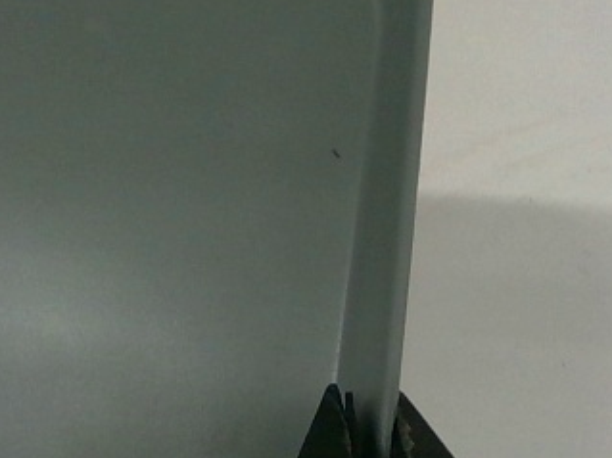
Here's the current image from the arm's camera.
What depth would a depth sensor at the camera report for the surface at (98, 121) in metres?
0.131 metres.

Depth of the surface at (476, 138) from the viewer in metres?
0.304 metres.

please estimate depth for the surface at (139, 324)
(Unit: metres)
0.114 metres.

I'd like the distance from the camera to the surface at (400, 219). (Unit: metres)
0.094 metres.

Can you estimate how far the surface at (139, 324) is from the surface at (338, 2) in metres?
0.066 metres.

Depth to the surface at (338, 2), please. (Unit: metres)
0.136 metres.

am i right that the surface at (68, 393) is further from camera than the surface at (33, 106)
Nope.

